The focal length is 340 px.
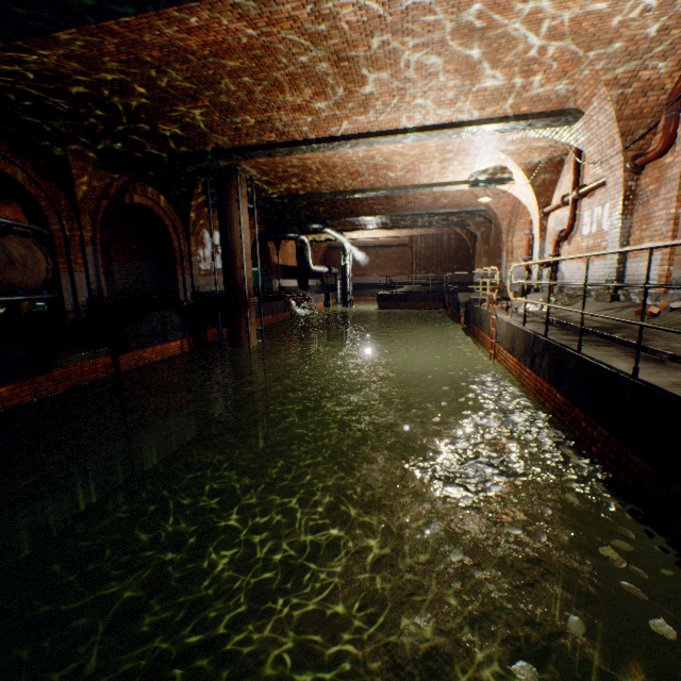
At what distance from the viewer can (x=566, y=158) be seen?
34.0 ft

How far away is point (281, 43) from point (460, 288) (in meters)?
23.1

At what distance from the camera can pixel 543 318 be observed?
26.6 feet

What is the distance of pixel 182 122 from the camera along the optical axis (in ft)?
25.4

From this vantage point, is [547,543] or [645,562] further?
[547,543]

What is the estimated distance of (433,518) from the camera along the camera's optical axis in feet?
28.6

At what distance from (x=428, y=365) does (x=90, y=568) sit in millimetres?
20166

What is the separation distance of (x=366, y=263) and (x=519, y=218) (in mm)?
23266

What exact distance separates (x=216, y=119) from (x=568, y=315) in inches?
358

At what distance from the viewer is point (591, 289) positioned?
862 centimetres

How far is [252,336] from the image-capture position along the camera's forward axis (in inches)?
477

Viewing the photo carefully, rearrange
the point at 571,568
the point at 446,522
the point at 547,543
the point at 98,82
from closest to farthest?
the point at 571,568 < the point at 547,543 < the point at 98,82 < the point at 446,522

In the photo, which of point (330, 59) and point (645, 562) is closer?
point (645, 562)

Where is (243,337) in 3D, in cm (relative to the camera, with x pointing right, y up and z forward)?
(-340, 9, 1190)

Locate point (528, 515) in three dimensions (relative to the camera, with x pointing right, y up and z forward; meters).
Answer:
(3.65, -3.40, 6.62)

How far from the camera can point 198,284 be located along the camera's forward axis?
15.5 m

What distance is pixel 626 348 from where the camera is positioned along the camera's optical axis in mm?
4840

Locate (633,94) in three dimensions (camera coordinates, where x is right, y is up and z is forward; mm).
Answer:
(5320, 4471, 6180)

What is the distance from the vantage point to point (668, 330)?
303cm

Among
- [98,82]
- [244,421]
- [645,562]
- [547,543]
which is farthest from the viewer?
[244,421]

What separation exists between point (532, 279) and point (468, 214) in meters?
8.88

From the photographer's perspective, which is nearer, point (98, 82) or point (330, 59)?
point (330, 59)

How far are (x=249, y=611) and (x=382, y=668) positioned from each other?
277cm
